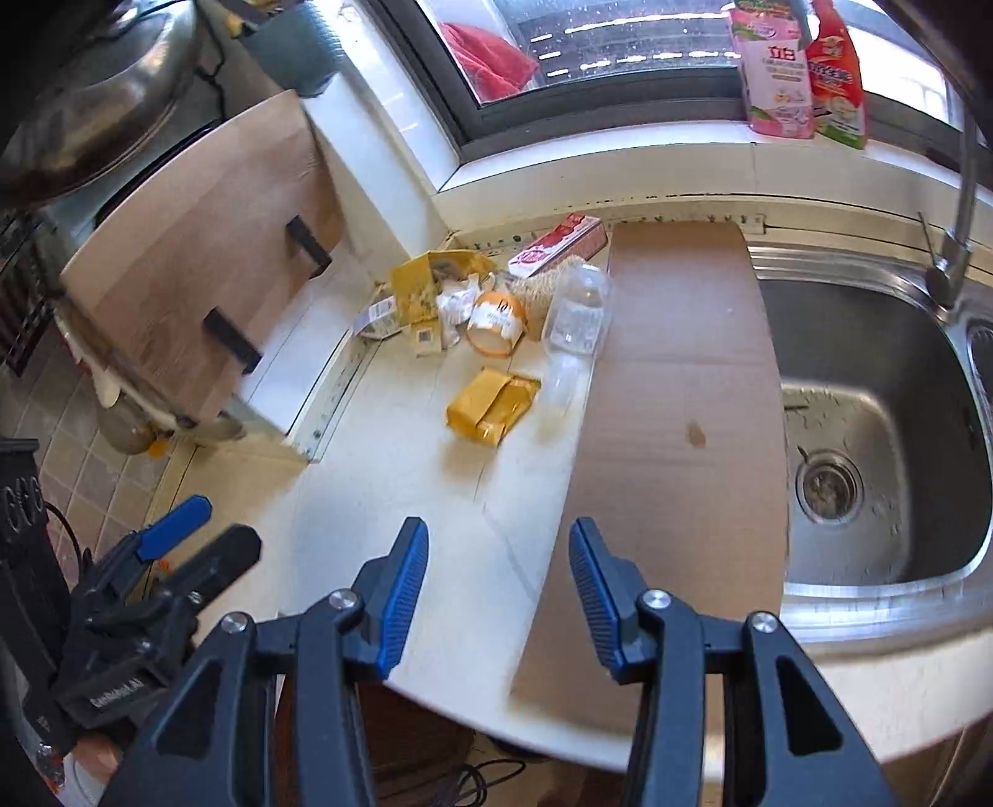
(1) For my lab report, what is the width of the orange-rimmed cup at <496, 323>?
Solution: Roughly 5.5 cm
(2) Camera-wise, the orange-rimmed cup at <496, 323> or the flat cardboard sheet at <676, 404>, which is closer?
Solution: The flat cardboard sheet
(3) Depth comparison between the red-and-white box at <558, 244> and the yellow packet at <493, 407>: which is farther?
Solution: The red-and-white box
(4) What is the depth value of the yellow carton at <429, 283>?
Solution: Roughly 40.1 cm
